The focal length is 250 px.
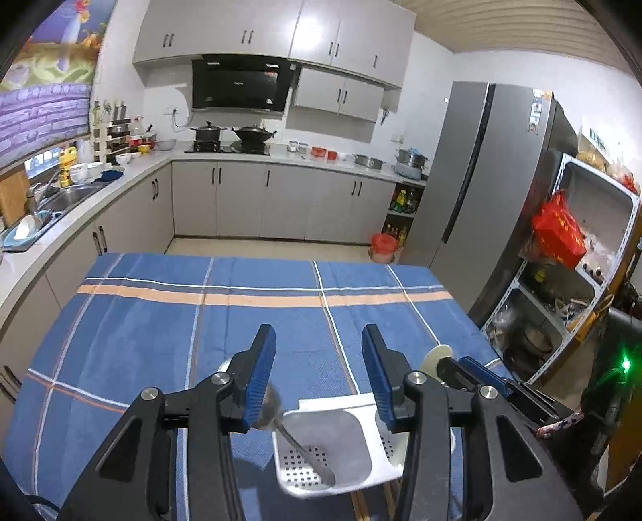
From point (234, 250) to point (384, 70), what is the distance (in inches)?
83.22

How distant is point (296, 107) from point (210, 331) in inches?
93.04

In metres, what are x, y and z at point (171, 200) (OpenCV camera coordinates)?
(-1.238, -0.559, 1.748)

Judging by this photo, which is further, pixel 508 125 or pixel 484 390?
pixel 508 125

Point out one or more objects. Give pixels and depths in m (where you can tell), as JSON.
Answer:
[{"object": "blue checked tablecloth", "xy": [281, 305], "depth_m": 0.411}, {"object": "metal shelf rack", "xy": [562, 281]}, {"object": "metal spoon", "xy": [297, 445]}, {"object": "fridge", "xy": [482, 200], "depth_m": 1.260}, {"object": "white two-compartment utensil holder", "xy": [361, 405], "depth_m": 0.186}]

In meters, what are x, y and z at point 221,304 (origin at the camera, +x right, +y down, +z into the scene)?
(-0.161, 0.061, 0.378)

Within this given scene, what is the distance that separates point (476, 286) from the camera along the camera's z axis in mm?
1320

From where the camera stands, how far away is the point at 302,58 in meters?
1.48

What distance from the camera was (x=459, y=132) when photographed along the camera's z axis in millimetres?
1362

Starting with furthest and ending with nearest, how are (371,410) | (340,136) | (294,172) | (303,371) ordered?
(340,136) → (294,172) → (303,371) → (371,410)

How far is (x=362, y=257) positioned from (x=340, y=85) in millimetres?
1630

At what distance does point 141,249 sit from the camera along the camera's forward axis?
122.1cm

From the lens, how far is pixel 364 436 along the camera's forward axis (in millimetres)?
162

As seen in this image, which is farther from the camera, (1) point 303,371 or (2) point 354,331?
(2) point 354,331

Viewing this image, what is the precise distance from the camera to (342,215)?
2234 mm

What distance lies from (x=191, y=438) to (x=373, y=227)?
244.3 centimetres

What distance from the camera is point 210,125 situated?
1.73 m

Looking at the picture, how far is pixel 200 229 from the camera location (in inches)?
77.69
